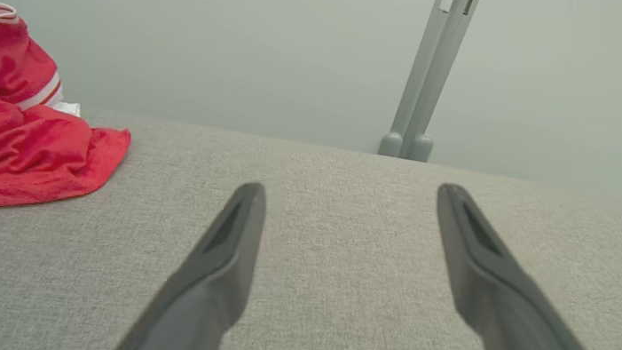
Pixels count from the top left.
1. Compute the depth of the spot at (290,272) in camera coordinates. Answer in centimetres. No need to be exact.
It's roughly 27 centimetres from the lens.
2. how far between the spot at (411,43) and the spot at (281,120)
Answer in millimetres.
Around 240 millimetres.
